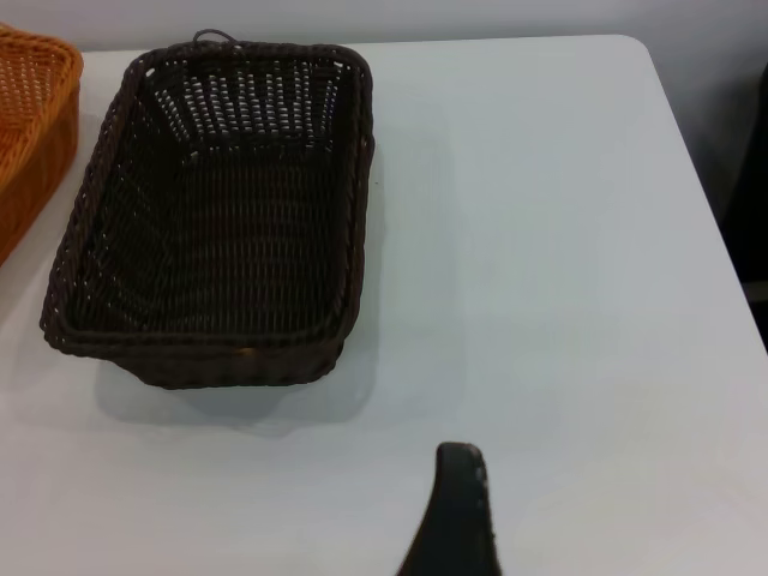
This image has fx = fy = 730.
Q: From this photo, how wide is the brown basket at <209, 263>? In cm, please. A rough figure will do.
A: 19 centimetres
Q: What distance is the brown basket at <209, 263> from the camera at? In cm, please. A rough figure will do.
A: 55 centimetres
